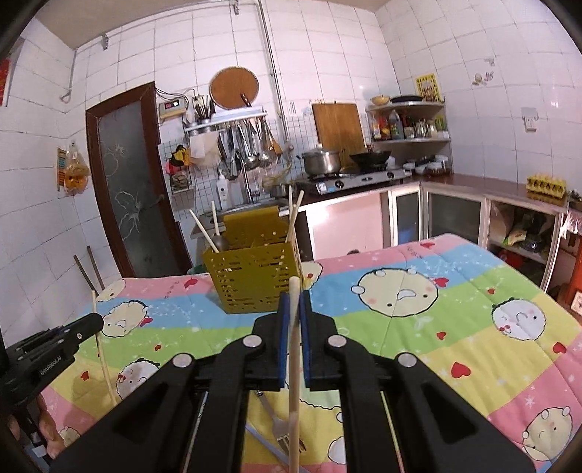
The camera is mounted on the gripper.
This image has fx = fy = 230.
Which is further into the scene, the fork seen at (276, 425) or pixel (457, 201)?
Pixel (457, 201).
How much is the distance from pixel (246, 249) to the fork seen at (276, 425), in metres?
0.25 metres.
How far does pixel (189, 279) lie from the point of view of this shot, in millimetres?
550 millimetres.
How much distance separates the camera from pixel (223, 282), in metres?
0.38 metres.
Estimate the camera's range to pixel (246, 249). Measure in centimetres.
35 centimetres.
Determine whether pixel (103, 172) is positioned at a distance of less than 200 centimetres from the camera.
Yes.
